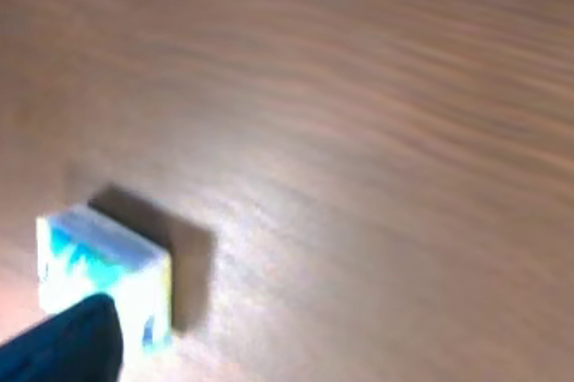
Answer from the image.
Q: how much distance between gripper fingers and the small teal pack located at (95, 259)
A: The straight-line distance between the gripper tips and the small teal pack located at (95, 259) is 20.6cm.
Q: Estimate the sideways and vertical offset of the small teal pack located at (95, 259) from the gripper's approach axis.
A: The alignment correction needed for the small teal pack located at (95, 259) in the tool frame is 12.6cm to the left and 9.3cm down.
